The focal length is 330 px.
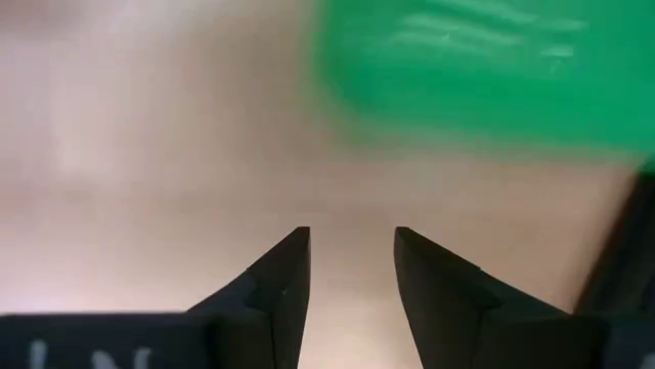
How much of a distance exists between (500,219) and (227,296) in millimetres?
120

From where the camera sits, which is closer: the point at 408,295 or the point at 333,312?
the point at 408,295

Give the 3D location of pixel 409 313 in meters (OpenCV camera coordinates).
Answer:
(0.023, 0.035, 0.091)

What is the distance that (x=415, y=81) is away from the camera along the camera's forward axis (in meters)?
0.113

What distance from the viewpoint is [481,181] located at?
0.131 metres

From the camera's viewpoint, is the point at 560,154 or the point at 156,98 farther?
the point at 560,154

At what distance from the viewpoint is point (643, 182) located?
0.143 metres

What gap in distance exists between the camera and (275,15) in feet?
0.329

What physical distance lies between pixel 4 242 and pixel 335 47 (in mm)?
128

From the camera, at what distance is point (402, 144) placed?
121 mm

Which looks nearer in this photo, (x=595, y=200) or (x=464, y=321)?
(x=464, y=321)

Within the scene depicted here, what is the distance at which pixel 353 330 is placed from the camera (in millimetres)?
147

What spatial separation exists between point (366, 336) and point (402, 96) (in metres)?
0.106

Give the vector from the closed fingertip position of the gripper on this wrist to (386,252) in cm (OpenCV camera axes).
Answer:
(1.4, 0.9, 2.6)

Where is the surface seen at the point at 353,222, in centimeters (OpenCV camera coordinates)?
(1.0, 1.5, 12.8)

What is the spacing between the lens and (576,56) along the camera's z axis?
0.119 meters

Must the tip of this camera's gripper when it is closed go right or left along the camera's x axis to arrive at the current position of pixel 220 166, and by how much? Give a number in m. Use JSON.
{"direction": "left", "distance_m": 0.047}

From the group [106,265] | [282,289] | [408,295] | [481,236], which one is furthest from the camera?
[481,236]

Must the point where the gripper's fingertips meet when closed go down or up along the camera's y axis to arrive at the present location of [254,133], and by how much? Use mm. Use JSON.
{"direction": "up", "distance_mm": 36}

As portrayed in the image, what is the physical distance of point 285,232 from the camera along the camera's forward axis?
125 mm

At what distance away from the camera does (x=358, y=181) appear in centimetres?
12.3

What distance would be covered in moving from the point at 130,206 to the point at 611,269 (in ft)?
0.682

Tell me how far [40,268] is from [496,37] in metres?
0.178

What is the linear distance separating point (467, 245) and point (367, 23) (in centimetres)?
9.7

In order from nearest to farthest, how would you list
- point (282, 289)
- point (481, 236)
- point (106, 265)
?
point (282, 289) < point (106, 265) < point (481, 236)

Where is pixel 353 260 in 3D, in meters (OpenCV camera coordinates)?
(0.011, 0.031, 0.134)

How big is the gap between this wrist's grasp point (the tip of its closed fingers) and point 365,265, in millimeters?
31
